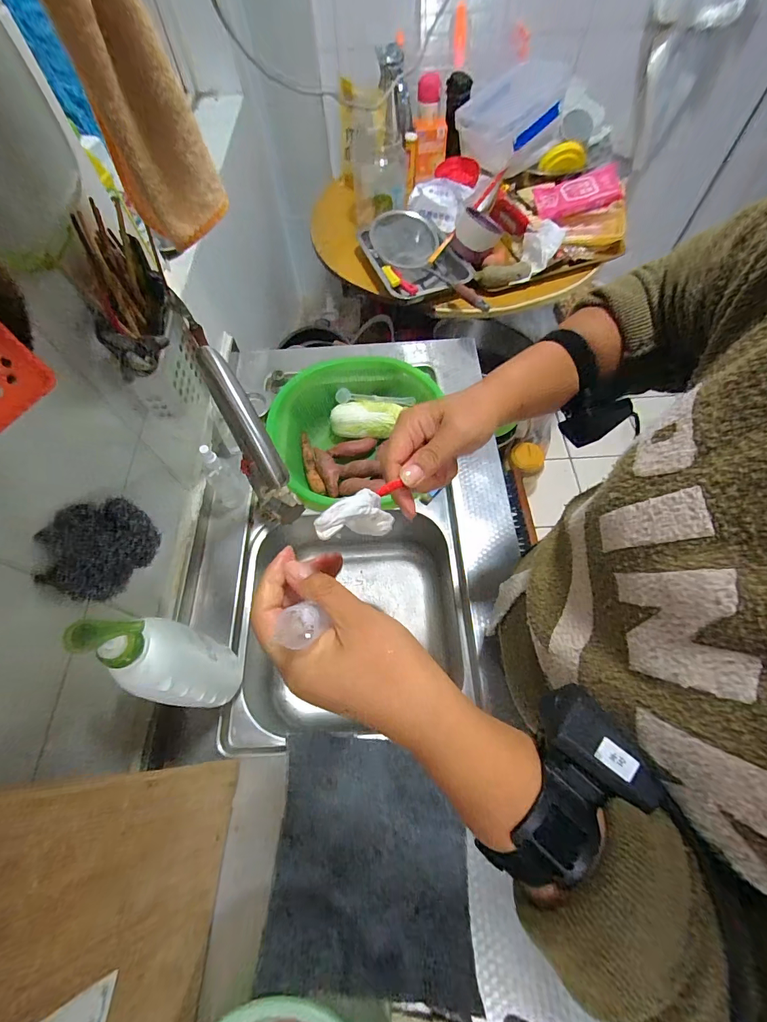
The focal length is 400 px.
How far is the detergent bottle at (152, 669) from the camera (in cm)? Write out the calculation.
Endpoints: (66, 629), (239, 687)
Actual size ≈ 19.9 cm
Size in pixels = √((239 - 66)² + (687 - 629)²) = 182 px
Distance from the camera = focal length × actual size / size in pixels = 400 × 19.9 / 182 = 43.7 cm
